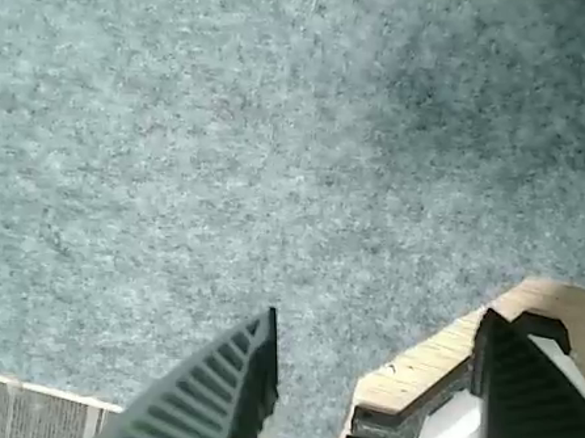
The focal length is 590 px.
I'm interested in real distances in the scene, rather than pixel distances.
Query: What's the straight distance from the spot at pixel x=142, y=39 over to the spot at pixel x=315, y=235?
Result: ~7.7 centimeters
Query: Range to the spot at pixel x=148, y=375?
Result: ~21.4 centimeters
Query: What's the camera depth reading for the spot at pixel x=142, y=39?
Result: ~17.4 centimeters
Query: What's the camera depth reading for the spot at pixel x=28, y=198?
Result: ~19.5 centimeters
